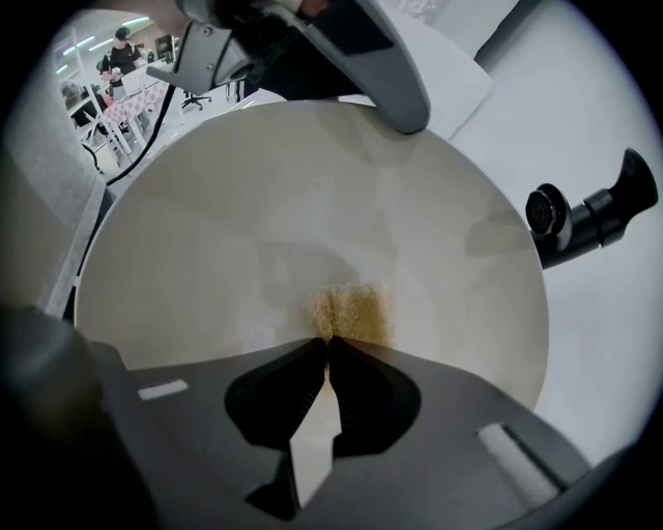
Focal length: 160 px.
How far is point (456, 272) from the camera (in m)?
0.102
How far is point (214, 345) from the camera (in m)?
0.098
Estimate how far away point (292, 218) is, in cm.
10.2
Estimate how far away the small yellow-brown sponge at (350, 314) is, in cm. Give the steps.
True size ~ 5.3 cm
Edges: (311, 314), (390, 314)
Size in the image = 390 - 311 = 79 px
Depth = focal length * true size / size in the image = 160 * 5.3 / 79 = 10.7 cm
